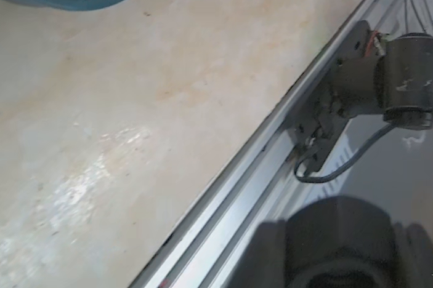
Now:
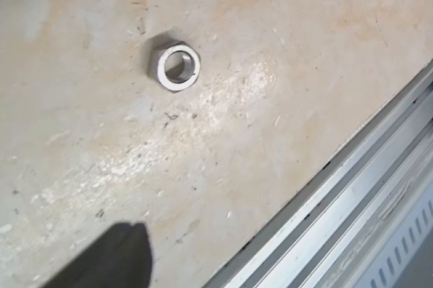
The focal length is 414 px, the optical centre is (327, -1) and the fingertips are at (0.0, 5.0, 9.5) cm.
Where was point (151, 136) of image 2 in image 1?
out of view
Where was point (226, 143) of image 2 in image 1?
[25, 260]
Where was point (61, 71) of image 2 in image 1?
out of view
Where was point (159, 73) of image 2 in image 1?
out of view
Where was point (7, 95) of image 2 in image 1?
out of view
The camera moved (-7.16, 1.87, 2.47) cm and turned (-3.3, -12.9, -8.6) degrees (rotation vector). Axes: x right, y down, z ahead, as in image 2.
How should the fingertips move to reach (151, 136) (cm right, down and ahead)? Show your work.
Match in image 1: out of view, so can't triangulate
Depth by eye ≈ 22.4 cm
Right of the camera ≈ -9.5 cm
Down from the camera ≈ 7.0 cm
From the fingertips = (right, down, depth) - fingertips = (-9.5, 7.0, 22.4) - (0.0, 5.0, 9.5) = (-9.5, 2.0, 12.9) cm
Would closing now pinch that exact spot? no
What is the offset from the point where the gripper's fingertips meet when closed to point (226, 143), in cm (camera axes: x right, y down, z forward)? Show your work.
Match in image 1: (25, 260)
Lens distortion: small
Corrected for the turn = (25, 260) rotated by (3.3, 12.9, 8.6) degrees = (128, 164)
Disparity in x = 128 - 226 = -98 px
Pixels from centre = 128 - 327 = -199 px
Depth = (focal length * move right - pixels from centre * move ahead) / disparity = (414 * (-7.16) - (-199) * 2.47) / (-98) = (-2964.24 - (-491.53)) / (-98) = -2472.71 / (-98) = 25.2 cm
Right of the camera ≈ -6.2 cm
Down from the camera ≈ 8.2 cm
From the fingertips = (right, down, depth) - fingertips = (-6.2, 8.2, 25.2) - (0.0, 5.0, 9.5) = (-6.2, 3.2, 15.7) cm
Would closing now pinch that exact spot? no
